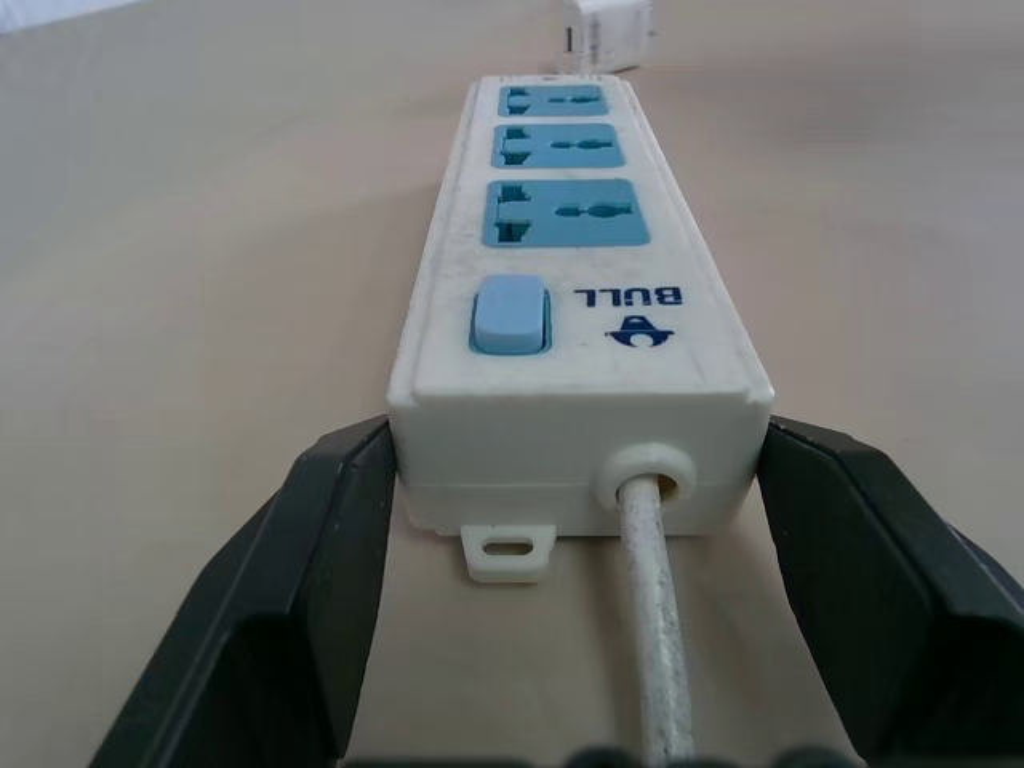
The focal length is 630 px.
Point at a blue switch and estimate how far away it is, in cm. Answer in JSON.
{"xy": [509, 308], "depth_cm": 9.8}
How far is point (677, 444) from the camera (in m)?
0.092
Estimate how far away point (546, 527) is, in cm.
10.7
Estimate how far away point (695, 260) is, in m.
0.115
